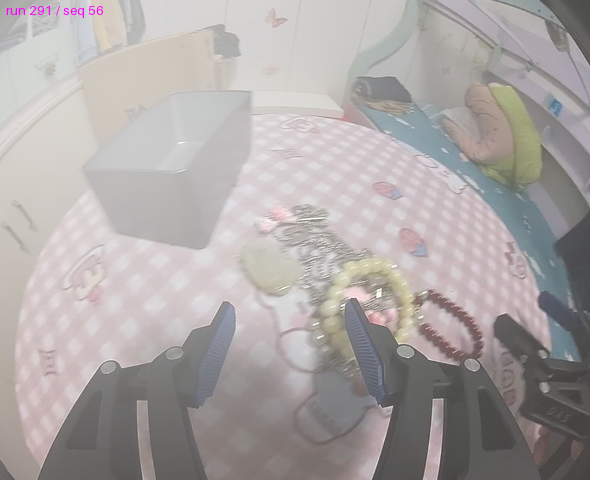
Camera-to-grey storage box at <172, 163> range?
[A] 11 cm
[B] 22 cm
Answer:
B
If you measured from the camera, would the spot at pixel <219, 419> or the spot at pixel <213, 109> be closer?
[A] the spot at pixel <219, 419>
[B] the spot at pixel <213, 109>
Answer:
A
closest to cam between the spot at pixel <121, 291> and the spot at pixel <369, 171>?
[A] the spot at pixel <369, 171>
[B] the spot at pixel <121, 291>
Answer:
B
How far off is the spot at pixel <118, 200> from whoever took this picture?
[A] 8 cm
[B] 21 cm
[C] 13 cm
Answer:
C
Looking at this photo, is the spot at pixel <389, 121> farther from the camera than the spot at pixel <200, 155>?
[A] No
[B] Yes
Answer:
B
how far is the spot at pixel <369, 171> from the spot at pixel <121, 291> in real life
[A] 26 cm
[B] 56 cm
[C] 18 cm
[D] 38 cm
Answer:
A
